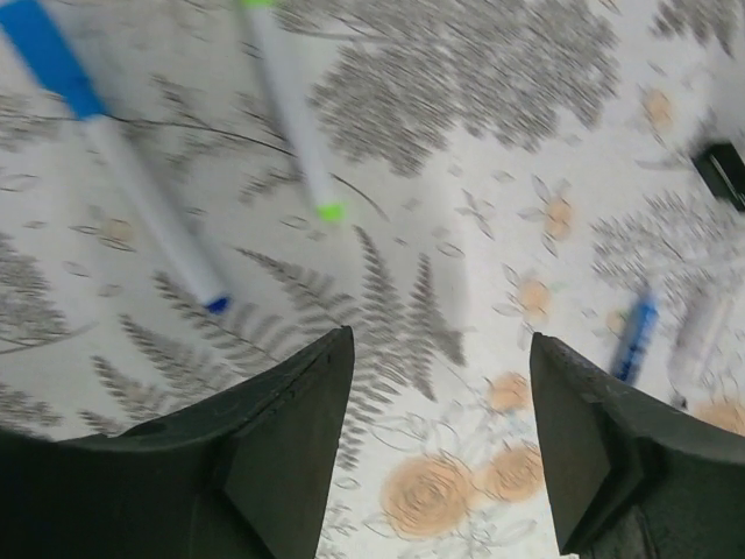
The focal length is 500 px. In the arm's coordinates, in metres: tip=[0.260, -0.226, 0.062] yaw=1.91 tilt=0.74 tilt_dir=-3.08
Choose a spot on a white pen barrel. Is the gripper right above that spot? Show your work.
White pen barrel: pixel (149, 198)
Going straight down, the gripper lands at: (406, 310)
Gap right in the image ≈ -0.089 m
Gap up in the image ≈ 0.043 m
Image right, in the arm's axes = (cos(yaw), sin(yaw)) = (cos(1.91), sin(1.91)) = (-0.333, 0.943)
Image up, in the arm's axes = (-sin(yaw), cos(yaw)) = (-0.943, -0.333)
Move = gap right × image right + gap up × image up = -0.089 × (-0.333, 0.943) + 0.043 × (-0.943, -0.333) = (-0.011, -0.098) m
Target = tip + move = (0.260, -0.226) + (-0.011, -0.098) = (0.249, -0.324) m
Distance to move = √((-0.011)² + (-0.098)²) = 0.099 m
Lined up (within 0.02 m)? 0.099 ≥ 0.02, so no
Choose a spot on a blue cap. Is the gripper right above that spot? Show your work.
Blue cap: pixel (73, 87)
Going straight down, the gripper lands at: (406, 310)
Gap right in the image ≈ -0.105 m
Gap up in the image ≈ 0.076 m
Image right, in the arm's axes = (cos(yaw), sin(yaw)) = (cos(1.91), sin(1.91)) = (-0.333, 0.943)
Image up, in the arm's axes = (-sin(yaw), cos(yaw)) = (-0.943, -0.333)
Move = gap right × image right + gap up × image up = -0.105 × (-0.333, 0.943) + 0.076 × (-0.943, -0.333) = (-0.037, -0.124) m
Target = tip + move = (0.260, -0.226) + (-0.037, -0.124) = (0.223, -0.350) m
Distance to move = √((-0.037)² + (-0.124)²) = 0.129 m
Lined up (within 0.02 m)? 0.129 ≥ 0.02, so no
